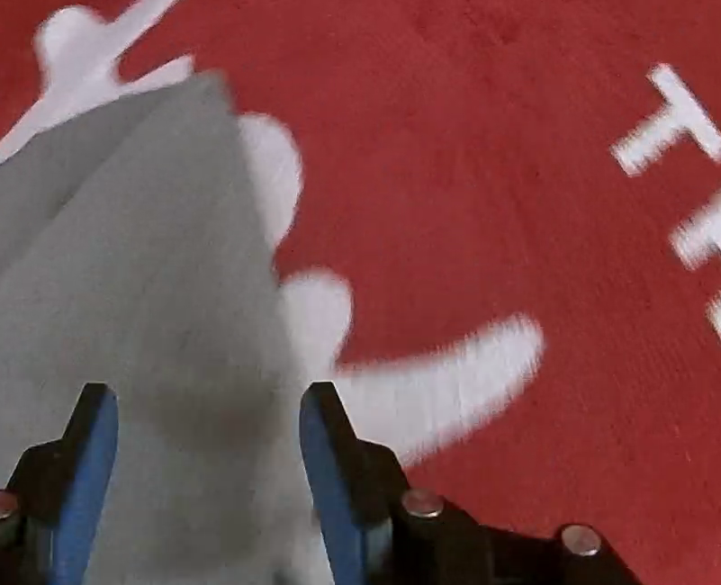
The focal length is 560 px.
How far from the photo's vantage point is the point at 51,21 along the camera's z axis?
0.176 metres

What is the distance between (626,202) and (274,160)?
0.111m

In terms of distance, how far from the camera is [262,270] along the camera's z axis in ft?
0.568

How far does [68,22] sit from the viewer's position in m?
0.181

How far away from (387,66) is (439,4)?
0.092 feet

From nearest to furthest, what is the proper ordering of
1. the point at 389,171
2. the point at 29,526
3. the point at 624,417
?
1. the point at 29,526
2. the point at 624,417
3. the point at 389,171

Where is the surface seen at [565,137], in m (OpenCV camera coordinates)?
(0.059, -0.041, 0.143)

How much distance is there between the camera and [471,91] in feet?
0.510

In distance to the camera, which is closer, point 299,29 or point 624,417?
point 624,417

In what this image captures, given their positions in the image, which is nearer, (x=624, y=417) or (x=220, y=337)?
(x=624, y=417)

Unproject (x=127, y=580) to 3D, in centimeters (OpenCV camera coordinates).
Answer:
(-7.1, 9.9, 15.6)

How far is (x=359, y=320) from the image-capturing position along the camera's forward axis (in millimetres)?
160

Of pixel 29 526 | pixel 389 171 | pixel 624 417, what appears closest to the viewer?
pixel 29 526

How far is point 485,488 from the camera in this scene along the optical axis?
0.455ft

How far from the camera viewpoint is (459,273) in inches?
5.91

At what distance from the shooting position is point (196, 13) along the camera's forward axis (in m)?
0.197

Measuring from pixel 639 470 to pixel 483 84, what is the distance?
114 mm

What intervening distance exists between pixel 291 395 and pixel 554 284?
0.269 feet

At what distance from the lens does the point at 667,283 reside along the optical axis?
0.422 feet

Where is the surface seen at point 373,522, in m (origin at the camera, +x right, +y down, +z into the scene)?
(0.004, 0.037, 0.085)

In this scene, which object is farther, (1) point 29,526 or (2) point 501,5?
(2) point 501,5

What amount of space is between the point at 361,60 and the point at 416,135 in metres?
0.034

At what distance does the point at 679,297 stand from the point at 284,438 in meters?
0.118
